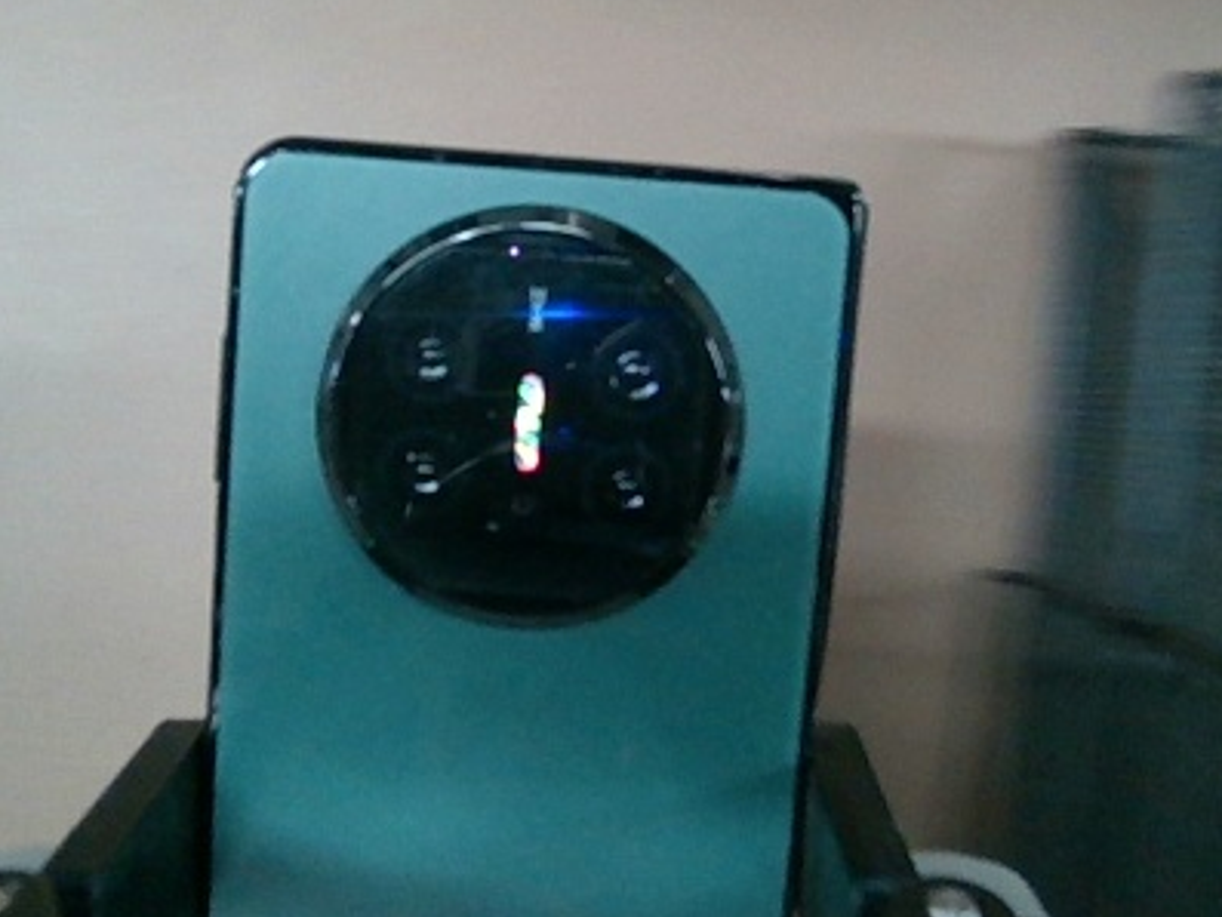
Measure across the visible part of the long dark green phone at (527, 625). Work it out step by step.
Actual span ≈ 7.0 cm
Opposite edges: (220, 602), (821, 647)
Span in pixels = sqrt((821 - 220)^2 + (647 - 602)^2) = 603 px
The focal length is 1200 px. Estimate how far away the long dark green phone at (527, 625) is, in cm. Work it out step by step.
Distance = focal length * actual span / span in pixels = 1200 * 7.0 / 603 = 13.9 cm
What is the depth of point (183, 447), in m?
0.328
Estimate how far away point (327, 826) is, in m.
0.140
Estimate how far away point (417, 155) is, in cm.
13.4
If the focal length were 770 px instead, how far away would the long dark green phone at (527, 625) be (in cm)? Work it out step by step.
Distance = focal length * actual span / span in pixels = 770 * 7.0 / 603 = 8.9 cm
